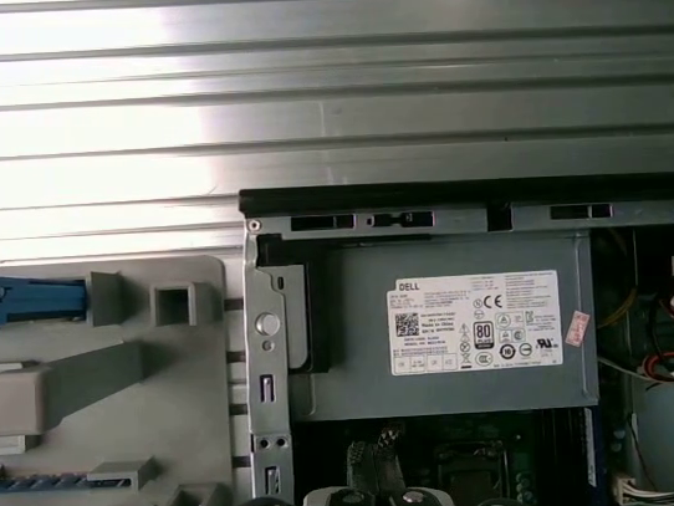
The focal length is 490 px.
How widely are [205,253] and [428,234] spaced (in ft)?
0.705

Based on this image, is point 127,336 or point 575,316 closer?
point 575,316

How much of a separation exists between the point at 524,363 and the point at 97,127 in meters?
0.344

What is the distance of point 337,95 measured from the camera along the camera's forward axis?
0.382 m

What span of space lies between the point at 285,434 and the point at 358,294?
0.218ft

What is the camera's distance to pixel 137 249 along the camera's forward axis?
1.226ft

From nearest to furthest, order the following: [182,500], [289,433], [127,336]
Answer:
[289,433] < [182,500] < [127,336]

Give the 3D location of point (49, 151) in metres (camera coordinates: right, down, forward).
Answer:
(-0.219, -0.078, 0.378)

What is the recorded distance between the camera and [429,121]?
14.99 inches

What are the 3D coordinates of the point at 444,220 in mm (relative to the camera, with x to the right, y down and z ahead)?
(46, -14, 209)

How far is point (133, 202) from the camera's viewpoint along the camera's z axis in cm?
37.6

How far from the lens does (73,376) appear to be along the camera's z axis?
26.2cm

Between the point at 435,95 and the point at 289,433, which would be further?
the point at 435,95

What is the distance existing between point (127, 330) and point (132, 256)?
2.18 inches

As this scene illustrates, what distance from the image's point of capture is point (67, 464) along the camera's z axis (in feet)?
1.164

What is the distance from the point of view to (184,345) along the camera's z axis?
1.192 feet

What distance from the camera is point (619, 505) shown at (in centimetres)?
32.7

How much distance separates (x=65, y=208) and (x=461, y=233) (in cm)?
30.9

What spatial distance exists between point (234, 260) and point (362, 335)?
184mm

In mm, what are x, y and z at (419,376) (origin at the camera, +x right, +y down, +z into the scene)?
(36, 54, 214)

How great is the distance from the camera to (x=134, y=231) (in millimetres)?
374

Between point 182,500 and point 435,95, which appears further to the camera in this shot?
point 435,95

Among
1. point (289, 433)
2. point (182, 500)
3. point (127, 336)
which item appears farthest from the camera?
point (127, 336)
